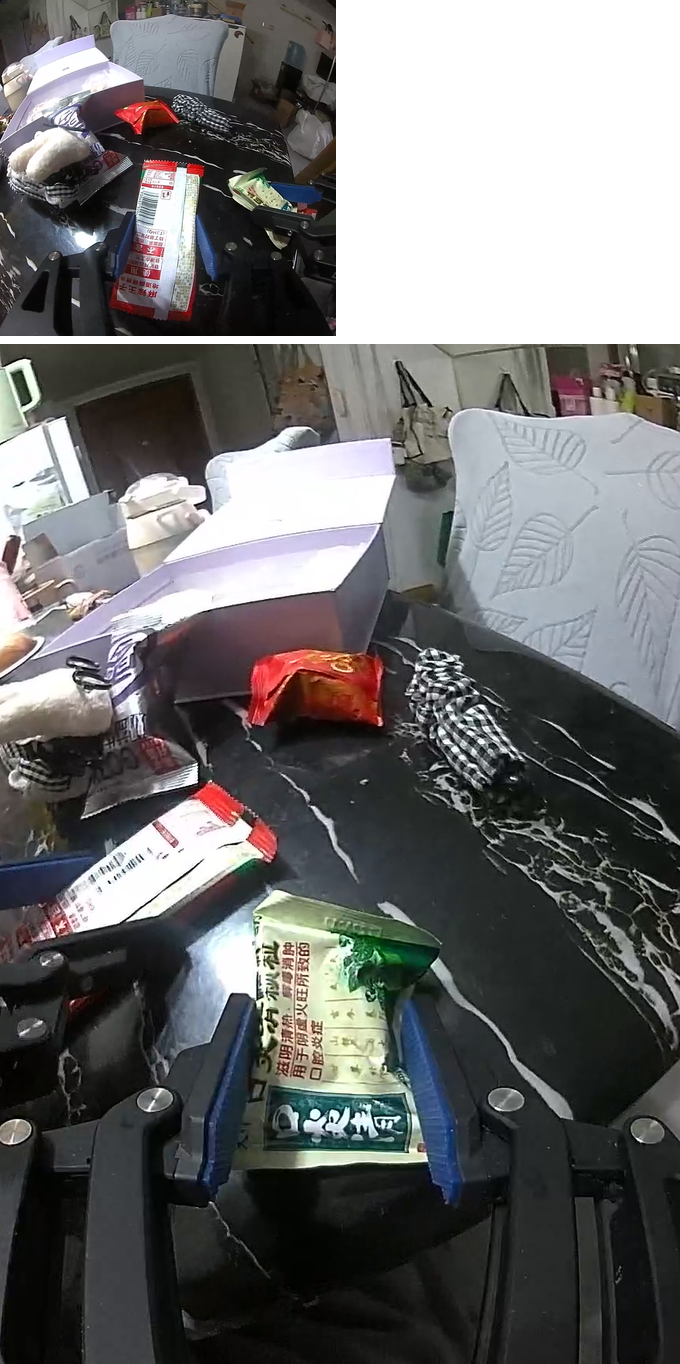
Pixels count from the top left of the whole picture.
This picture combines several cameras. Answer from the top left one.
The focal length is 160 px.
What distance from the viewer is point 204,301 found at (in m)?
0.083

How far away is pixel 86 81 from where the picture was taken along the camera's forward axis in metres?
0.309

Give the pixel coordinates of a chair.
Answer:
(169, 48)

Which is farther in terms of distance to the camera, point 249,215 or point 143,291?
point 249,215

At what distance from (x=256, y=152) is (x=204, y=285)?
0.165 metres

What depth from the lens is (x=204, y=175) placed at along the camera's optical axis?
0.158 meters

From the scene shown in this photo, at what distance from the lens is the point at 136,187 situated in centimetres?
14.8

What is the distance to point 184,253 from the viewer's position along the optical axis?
10.0 cm

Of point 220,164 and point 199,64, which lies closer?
point 220,164

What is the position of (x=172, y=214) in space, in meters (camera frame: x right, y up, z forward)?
(0.004, -0.036, 0.118)

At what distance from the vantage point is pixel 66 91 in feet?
0.971

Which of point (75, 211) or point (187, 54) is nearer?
point (75, 211)

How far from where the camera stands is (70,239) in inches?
4.34

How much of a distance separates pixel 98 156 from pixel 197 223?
10.2 cm

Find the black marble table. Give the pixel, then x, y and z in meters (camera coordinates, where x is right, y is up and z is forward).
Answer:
(242, 150), at (0.094, 0.023, 0.184)

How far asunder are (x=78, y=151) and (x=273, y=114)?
7.612 ft

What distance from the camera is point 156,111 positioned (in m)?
0.188

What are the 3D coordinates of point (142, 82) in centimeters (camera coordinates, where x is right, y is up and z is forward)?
(-3.4, 11.5, 18.9)

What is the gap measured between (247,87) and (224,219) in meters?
2.657
